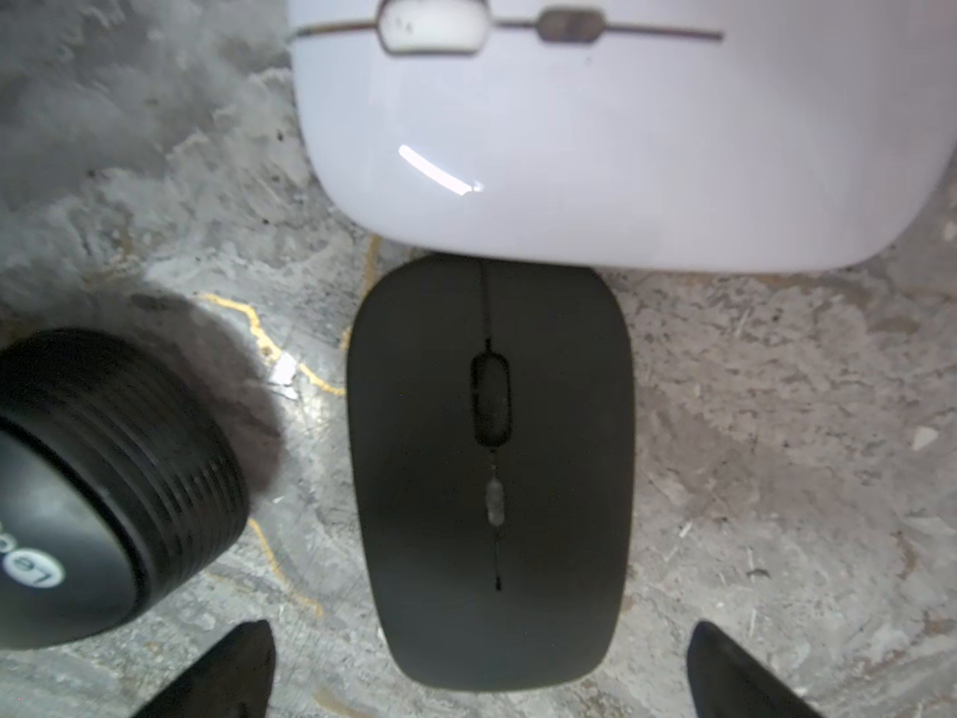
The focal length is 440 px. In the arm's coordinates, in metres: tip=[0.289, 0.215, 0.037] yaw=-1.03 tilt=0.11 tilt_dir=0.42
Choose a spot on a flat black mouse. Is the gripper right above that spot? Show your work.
Flat black mouse: at (488, 474)
Going straight down, the gripper lands at: (483, 613)
Error right in the picture ≈ 0.000 m
Error up in the picture ≈ 0.035 m
Picture right, in the arm's axes = (cos(yaw), sin(yaw)) = (cos(-1.03), sin(-1.03)) = (0.515, -0.857)
Picture up, in the arm's axes = (-sin(yaw), cos(yaw)) = (0.857, 0.515)
Move = error right × picture right + error up × picture up = 0.000 × (0.515, -0.857) + 0.035 × (0.857, 0.515) = (0.030, 0.018) m
Goal = tip + move = (0.289, 0.215) + (0.030, 0.018) = (0.319, 0.233) m
Length of the move = √(0.030² + 0.018²) = 0.035 m
Lined up (within 0.02 m)? 0.035 ≥ 0.02, so no
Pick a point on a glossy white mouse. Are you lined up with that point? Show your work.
Glossy white mouse: at (625, 138)
Going straight down, the gripper lands at: (483, 613)
Error right in the picture ≈ 0.020 m
Error up in the picture ≈ 0.091 m
Picture right, in the arm's axes = (cos(yaw), sin(yaw)) = (cos(-1.03), sin(-1.03)) = (0.515, -0.857)
Picture up, in the arm's axes = (-sin(yaw), cos(yaw)) = (0.857, 0.515)
Move = error right × picture right + error up × picture up = 0.020 × (0.515, -0.857) + 0.091 × (0.857, 0.515) = (0.088, 0.030) m
Goal = tip + move = (0.289, 0.215) + (0.088, 0.030) = (0.377, 0.245) m
Length of the move = √(0.088² + 0.030²) = 0.093 m
Lined up (within 0.02 m)? 0.093 ≥ 0.02, so no
